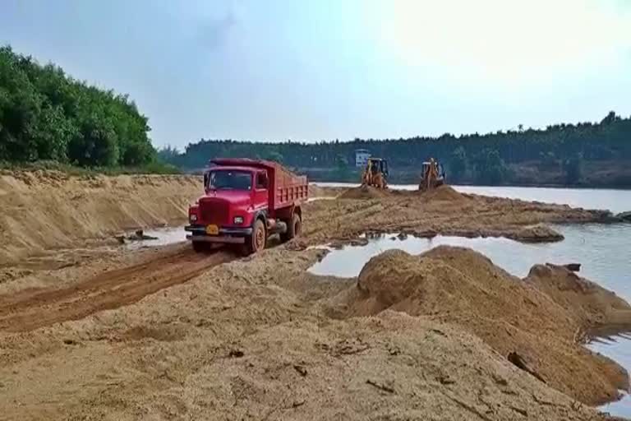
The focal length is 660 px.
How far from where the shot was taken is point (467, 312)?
10.6m

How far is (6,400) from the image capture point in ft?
22.6

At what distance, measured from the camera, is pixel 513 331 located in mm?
9938

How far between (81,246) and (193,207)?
5.56 m

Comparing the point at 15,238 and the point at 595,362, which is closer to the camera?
the point at 595,362

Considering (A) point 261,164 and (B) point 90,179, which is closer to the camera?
(A) point 261,164

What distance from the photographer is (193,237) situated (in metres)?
18.1

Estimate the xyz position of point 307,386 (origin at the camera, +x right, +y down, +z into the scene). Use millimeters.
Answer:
(-84, 1878, 7094)

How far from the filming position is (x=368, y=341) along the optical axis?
863 centimetres

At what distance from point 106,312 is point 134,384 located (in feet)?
12.6

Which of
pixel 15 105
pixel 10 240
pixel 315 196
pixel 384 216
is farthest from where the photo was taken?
pixel 315 196

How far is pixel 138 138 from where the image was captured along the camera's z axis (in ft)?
147

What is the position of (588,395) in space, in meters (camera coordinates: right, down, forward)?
(3.64, 2.46, 8.83)

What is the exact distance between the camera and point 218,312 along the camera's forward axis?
11352 millimetres

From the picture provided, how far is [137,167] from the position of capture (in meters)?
41.2

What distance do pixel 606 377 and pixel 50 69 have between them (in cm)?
3647

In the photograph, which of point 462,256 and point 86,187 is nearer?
point 462,256

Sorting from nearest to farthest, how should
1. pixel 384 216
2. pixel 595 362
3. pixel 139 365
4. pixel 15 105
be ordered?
pixel 139 365, pixel 595 362, pixel 15 105, pixel 384 216

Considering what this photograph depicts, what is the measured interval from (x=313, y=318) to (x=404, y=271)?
2121 millimetres

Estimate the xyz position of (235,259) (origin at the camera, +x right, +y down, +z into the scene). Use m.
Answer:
(-2.13, 1.30, 17.58)

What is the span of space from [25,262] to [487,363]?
1395cm

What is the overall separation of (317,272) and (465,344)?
858 cm

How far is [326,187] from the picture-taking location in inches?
2416
